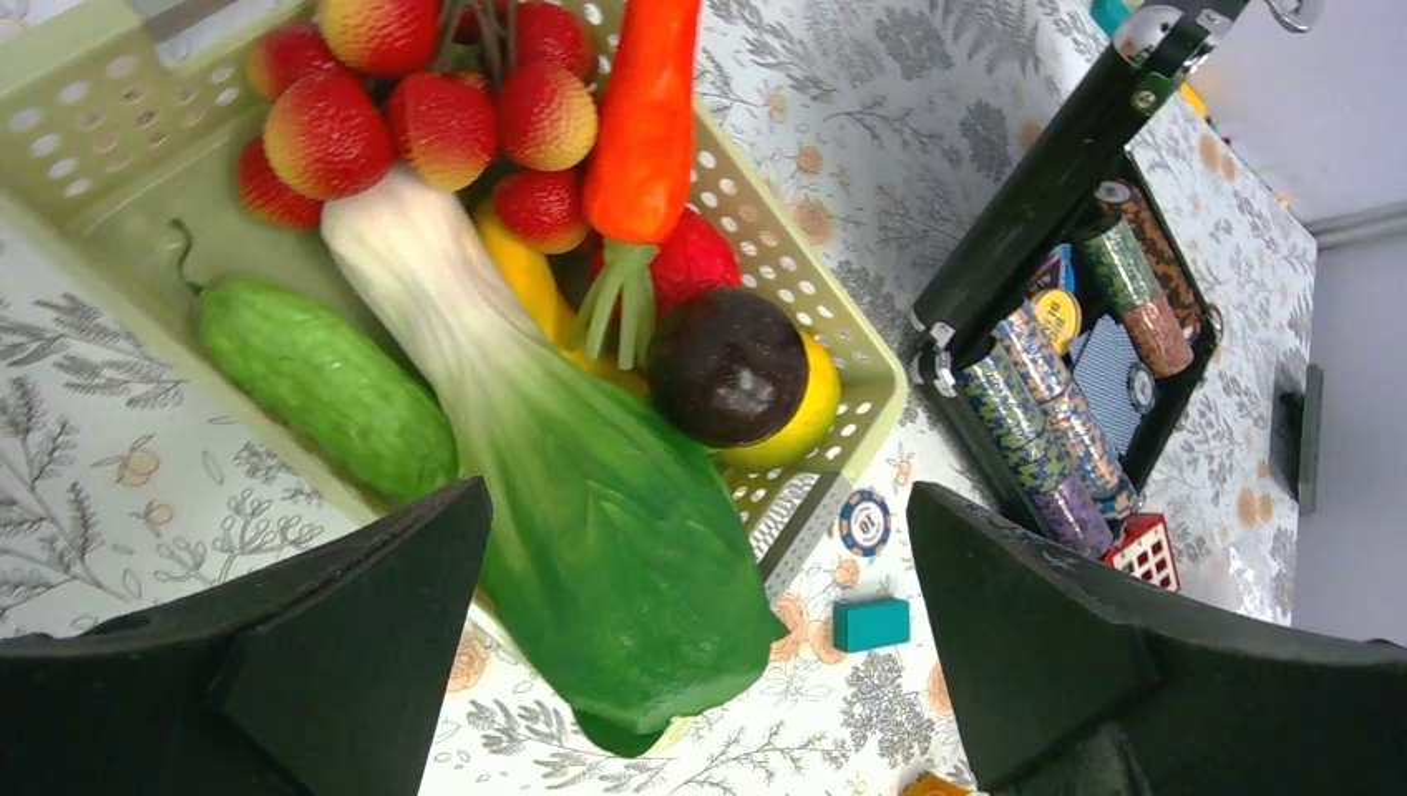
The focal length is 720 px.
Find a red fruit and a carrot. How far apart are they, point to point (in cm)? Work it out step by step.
Red fruit: pixel (535, 194), depth ≈ 27.9 cm
Carrot: pixel (642, 156), depth ≈ 26.7 cm
Gap across the image ≈ 4.5 cm
Depth gap = 27.9 − 26.7 = 1.2 cm
Total distance = √(gap across the image² + depth gap²) = √(4.5² + 1.2²) = 4.7 cm
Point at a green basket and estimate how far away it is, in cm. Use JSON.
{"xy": [130, 128], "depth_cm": 23.4}
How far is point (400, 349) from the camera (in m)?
0.30
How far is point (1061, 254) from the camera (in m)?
0.52
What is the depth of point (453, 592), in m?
0.13
